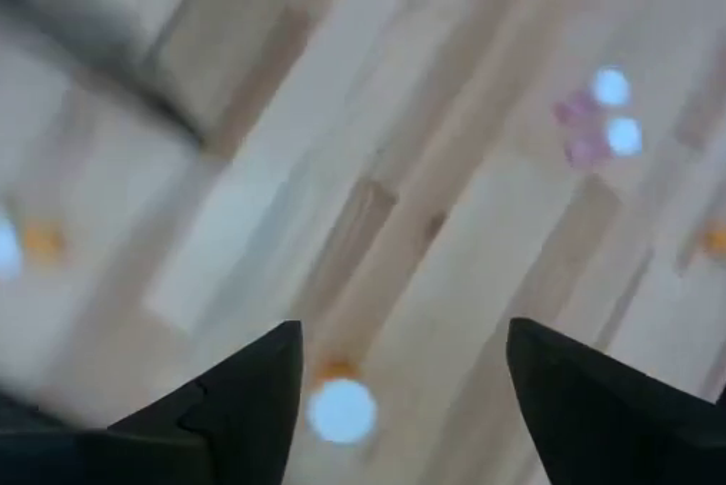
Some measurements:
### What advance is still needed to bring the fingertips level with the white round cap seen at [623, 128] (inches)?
10.6 inches from the fingertips.

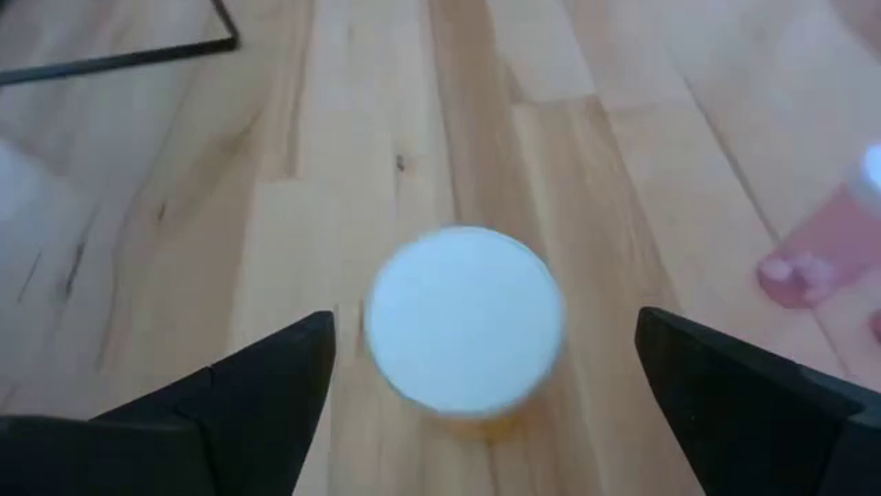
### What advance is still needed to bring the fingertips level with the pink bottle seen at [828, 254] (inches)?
1.5 inches from the fingertips.

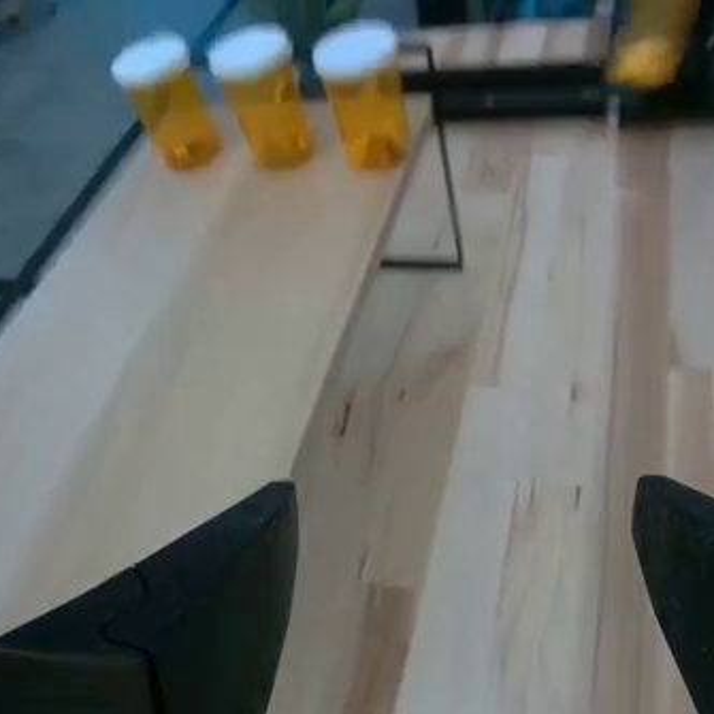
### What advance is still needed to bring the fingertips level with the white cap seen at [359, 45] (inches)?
12.1 inches from the fingertips.

